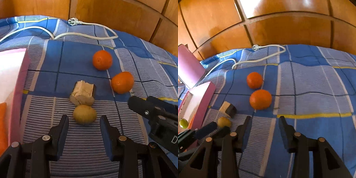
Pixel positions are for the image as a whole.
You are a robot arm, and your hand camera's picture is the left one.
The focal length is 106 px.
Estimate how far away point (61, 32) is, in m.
0.28
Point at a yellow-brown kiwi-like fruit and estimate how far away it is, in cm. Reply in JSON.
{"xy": [85, 113], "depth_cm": 11.9}
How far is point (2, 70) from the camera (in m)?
0.15
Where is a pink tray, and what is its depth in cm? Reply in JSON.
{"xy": [19, 80], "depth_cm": 12.2}
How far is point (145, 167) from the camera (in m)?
0.05
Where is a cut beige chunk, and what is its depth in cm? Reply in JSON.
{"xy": [83, 94], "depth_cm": 12.8}
